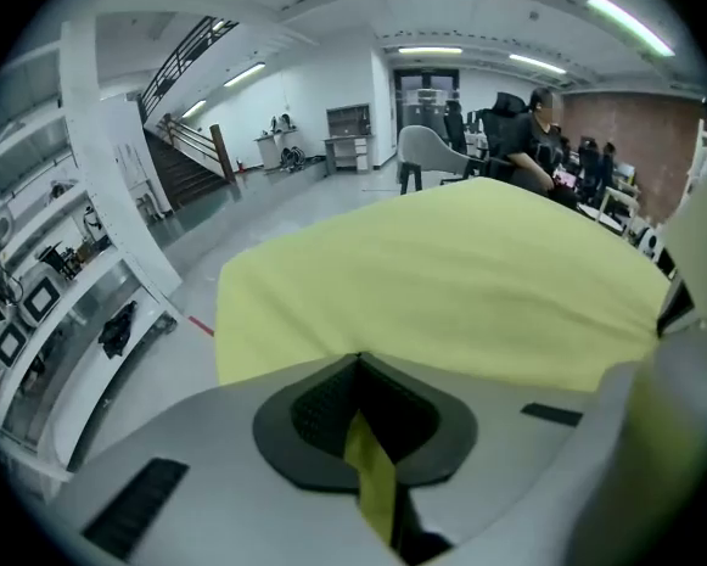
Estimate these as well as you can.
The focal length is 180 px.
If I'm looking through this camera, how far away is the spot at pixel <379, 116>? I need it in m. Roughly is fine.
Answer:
Approximately 2.7 m
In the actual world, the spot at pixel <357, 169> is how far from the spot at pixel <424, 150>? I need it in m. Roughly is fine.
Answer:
Approximately 2.9 m
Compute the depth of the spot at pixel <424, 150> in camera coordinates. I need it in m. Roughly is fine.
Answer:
Approximately 0.9 m
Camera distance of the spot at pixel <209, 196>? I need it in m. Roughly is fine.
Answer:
Approximately 2.5 m
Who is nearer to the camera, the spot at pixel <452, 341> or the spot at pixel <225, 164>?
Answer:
The spot at pixel <452, 341>
